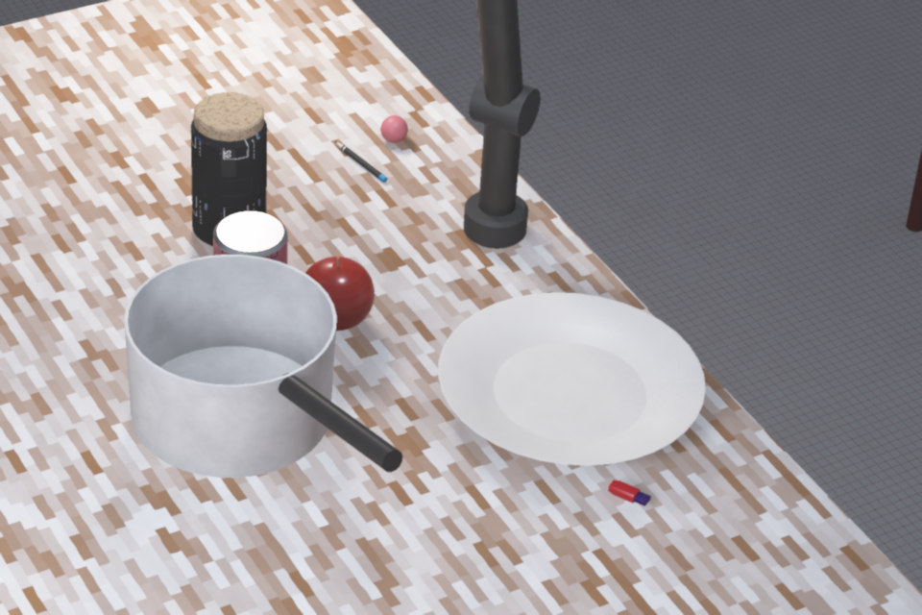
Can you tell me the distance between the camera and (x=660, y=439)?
2409mm

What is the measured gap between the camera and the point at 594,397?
2477mm

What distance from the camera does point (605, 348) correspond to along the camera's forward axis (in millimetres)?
2537

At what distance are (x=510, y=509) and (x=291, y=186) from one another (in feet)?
1.811

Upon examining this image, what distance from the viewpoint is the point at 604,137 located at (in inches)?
165.30

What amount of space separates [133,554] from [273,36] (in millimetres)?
888

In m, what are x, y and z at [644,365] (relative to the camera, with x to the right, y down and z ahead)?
(0.185, 0.058, 2.515)

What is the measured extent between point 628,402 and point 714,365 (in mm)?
1287

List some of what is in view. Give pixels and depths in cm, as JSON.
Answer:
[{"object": "pot", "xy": [233, 345], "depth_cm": 250.7}, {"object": "jar", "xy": [227, 160], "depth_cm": 256.1}]

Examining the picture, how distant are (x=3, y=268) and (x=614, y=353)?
0.638m

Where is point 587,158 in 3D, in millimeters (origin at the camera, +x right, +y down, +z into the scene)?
(209, -248, 4150)

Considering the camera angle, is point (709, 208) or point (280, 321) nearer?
point (280, 321)

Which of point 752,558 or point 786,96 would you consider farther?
point 786,96

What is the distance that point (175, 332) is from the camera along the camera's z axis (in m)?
2.470

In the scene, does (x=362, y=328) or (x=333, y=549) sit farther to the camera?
(x=362, y=328)

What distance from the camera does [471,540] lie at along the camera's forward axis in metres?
2.313

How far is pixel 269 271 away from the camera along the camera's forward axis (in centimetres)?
244.6

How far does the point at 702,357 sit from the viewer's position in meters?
3.756
